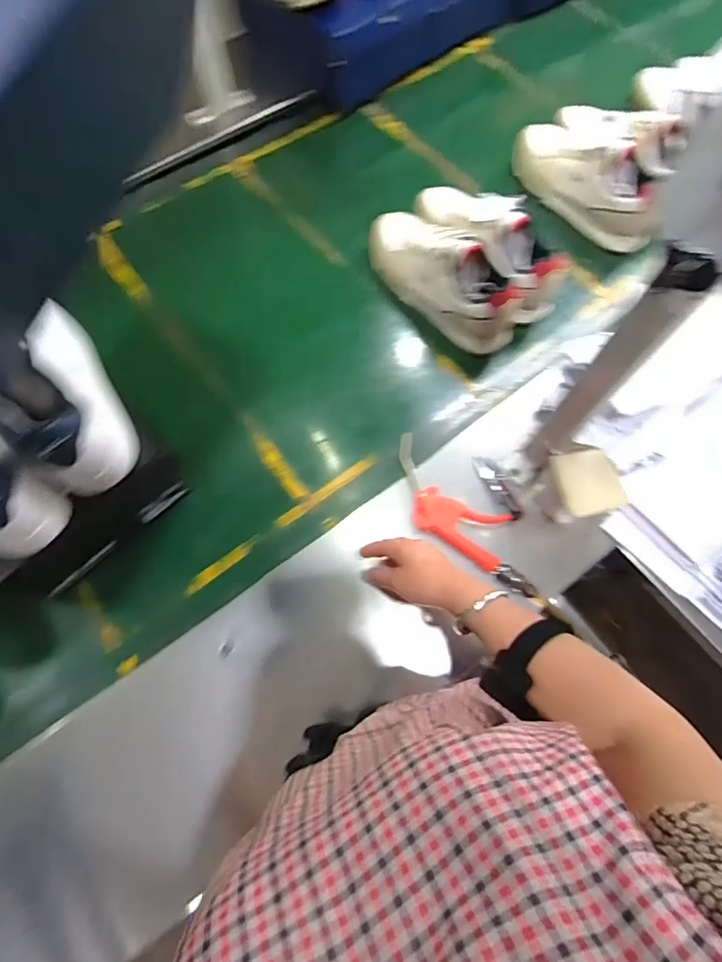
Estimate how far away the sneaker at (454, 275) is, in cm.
73.2
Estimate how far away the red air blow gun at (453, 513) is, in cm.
60.9
